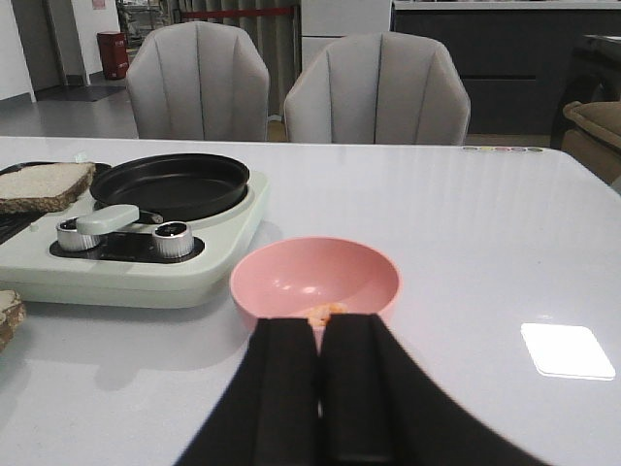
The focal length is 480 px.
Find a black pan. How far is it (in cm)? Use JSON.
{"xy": [179, 186], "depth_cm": 55.5}
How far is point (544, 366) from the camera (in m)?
0.364
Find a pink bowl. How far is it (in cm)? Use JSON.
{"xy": [294, 276], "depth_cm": 42.1}
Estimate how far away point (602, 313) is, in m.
0.424
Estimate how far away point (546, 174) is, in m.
0.740
